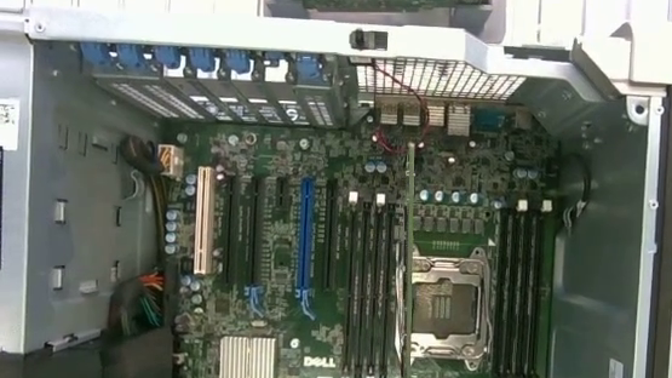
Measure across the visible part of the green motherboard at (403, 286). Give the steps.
Actual size ≈ 30.7 cm
Edge pixels: (181, 293), (550, 283)
Size in pixels = √((550 - 181)² + (293 - 283)²) = 369 px
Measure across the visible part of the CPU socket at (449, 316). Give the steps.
Actual size ≈ 8.3 cm
Edge pixels: (449, 258), (449, 358)
Size in pixels = 358 - 258 = 100 px
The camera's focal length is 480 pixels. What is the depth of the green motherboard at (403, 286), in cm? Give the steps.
Depth = focal length × actual size / size in pixels = 480 × 30.7 / 369 = 39.9 cm
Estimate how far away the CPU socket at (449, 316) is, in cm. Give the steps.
Depth = focal length × actual size / size in pixels = 480 × 8.3 / 100 = 39.8 cm
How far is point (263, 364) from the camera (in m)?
0.390
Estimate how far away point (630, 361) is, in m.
0.269
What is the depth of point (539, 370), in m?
0.404
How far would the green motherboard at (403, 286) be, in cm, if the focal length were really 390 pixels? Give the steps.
Depth = focal length × actual size / size in pixels = 390 × 30.7 / 369 = 32.4 cm
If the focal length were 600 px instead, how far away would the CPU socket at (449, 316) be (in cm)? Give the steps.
Depth = focal length × actual size / size in pixels = 600 × 8.3 / 100 = 49.8 cm
